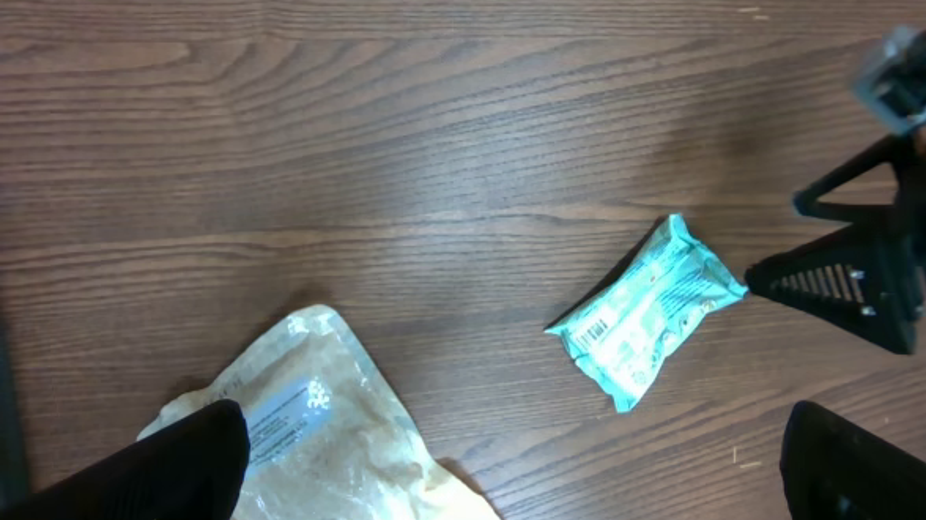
Prompt: If the gripper were to line up with the teal packet, would it shift left or right?
Response: right

Prompt: What forward distance along the tool axis separates the fingertips from the teal packet? (Unit: cm) Roughly is fine. Number only.
Response: 24

